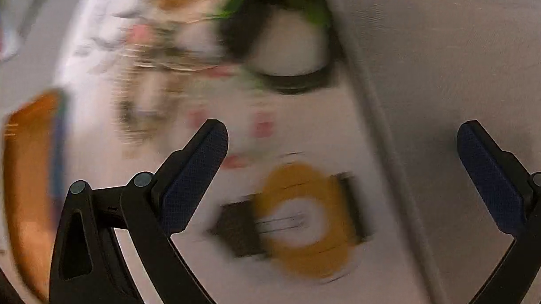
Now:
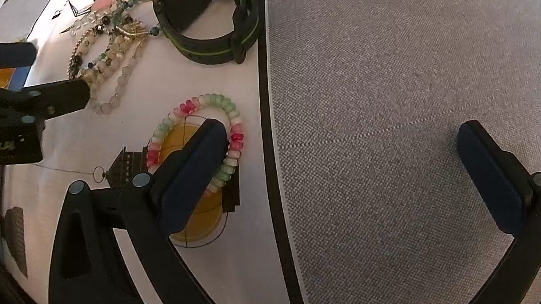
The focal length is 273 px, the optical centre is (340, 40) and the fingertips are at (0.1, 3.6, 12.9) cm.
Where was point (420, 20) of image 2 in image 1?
[498, 13]
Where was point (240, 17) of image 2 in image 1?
[326, 37]
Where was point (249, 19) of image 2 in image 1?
[332, 35]
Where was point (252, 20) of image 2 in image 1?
[334, 36]
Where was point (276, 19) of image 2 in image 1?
[354, 28]
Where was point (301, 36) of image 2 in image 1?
[391, 45]
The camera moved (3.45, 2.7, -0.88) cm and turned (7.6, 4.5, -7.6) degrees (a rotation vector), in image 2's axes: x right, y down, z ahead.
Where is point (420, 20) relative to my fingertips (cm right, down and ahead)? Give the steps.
Match in image 1: (498, 13)
Lens distortion: too large to triangulate
Depth by eye ≈ 15.9 cm
Right of the camera = (x − centre x) × depth ÷ focal length = (420 − 340) × 15.9 ÷ 273 = 4.7 cm
Down from the camera = (y − centre y) × depth ÷ focal length = (20 − 40) × 15.9 ÷ 273 = -1.2 cm
Offset = (right, down, depth) − fingertips = (4.7, -1.2, 15.9) − (0.1, 3.6, 12.9) = (4.6, -4.8, 3.0) cm
Is that point where the fingertips would close? no
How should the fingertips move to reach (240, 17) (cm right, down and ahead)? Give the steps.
Match in image 1: (326, 37)
Lens distortion: too large to triangulate
Depth by eye ≈ 13.5 cm
Right of the camera ≈ -5.2 cm
Down from the camera ≈ -1.2 cm
Offset = (right, down, depth) − fingertips = (-5.2, -1.2, 13.5) − (0.1, 3.6, 12.9) = (-5.3, -4.8, 0.6) cm
Is that point where the fingertips would close? no
